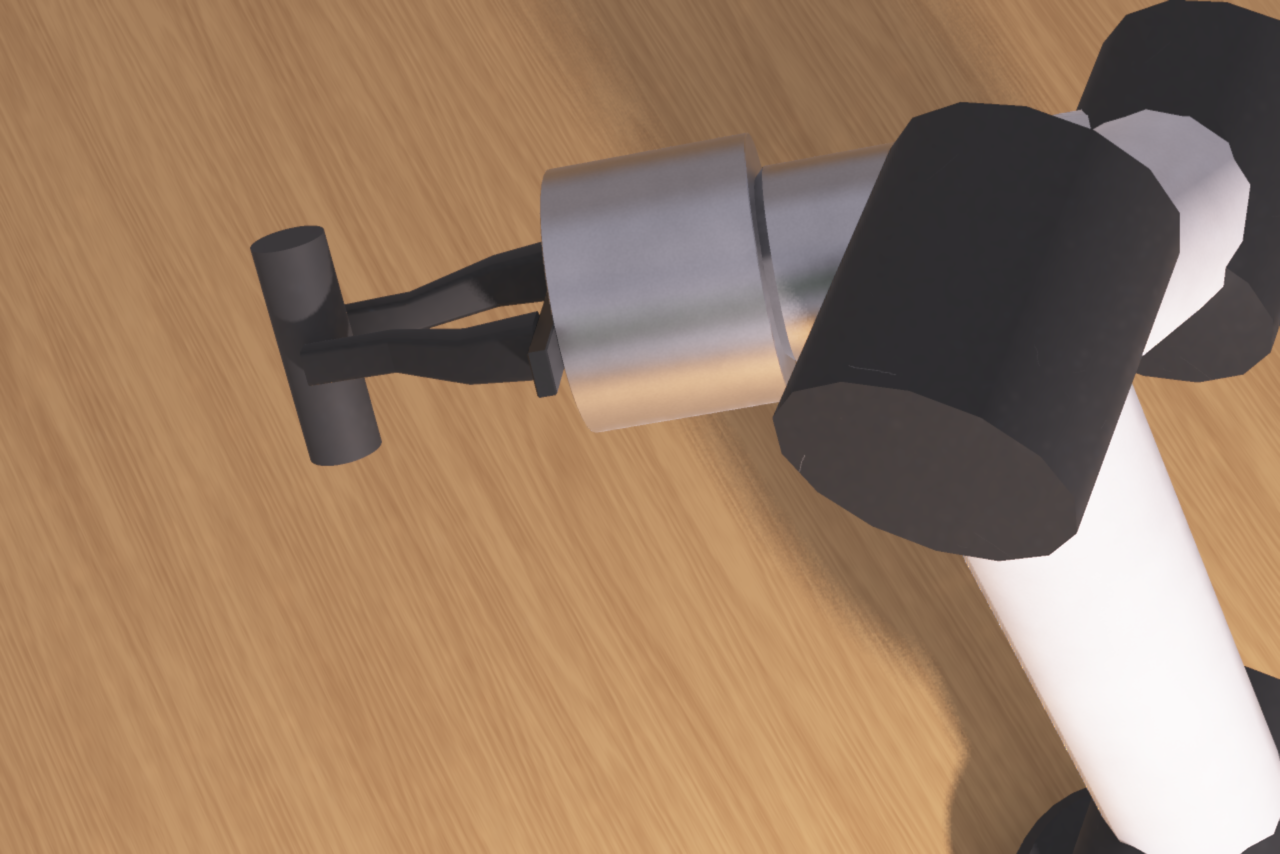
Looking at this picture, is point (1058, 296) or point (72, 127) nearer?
point (1058, 296)

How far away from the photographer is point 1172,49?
2.348ft

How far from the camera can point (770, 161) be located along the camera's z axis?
1.09m

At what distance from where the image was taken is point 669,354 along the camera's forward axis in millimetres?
722

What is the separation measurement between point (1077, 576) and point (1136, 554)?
0.058ft

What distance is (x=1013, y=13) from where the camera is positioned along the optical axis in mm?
1132

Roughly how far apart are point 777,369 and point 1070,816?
0.28 m

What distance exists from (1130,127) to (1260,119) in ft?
0.14

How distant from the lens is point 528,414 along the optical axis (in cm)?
103.6

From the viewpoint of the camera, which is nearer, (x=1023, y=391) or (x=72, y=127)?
(x=1023, y=391)

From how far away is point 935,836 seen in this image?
3.140 ft

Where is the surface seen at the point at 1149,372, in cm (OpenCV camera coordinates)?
(15.5, -1.7, 74.6)

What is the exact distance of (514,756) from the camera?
969 mm

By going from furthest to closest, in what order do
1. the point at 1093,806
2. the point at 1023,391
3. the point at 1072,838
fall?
the point at 1072,838 → the point at 1093,806 → the point at 1023,391

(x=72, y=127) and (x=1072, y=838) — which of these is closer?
(x=1072, y=838)

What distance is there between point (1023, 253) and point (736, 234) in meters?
0.15

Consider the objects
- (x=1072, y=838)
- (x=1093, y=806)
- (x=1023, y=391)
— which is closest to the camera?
(x=1023, y=391)

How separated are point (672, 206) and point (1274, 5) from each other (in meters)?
0.52

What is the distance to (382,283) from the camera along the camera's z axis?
1.06 meters

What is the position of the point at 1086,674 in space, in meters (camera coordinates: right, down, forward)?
(0.124, 0.069, 0.684)

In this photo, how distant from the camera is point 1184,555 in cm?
67.1

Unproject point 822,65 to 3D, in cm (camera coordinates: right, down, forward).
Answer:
(8.3, -16.4, 111.7)
